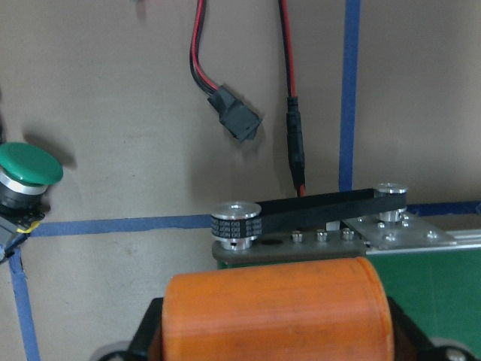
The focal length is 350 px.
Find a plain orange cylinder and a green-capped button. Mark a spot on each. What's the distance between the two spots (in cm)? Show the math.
Plain orange cylinder: at (318, 310), depth ≈ 11.0 cm
Green-capped button: at (27, 163), depth ≈ 20.9 cm
Difference in the image plane ≈ 16.2 cm
Depth difference = 20.9 − 11.0 = 9.9 cm
Distance = √(difference in the image plane² + depth difference²) = √(16.2² + 9.9²) = 19.0 cm
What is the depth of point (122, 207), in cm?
24.7
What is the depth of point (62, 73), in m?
0.22
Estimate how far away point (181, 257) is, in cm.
25.8
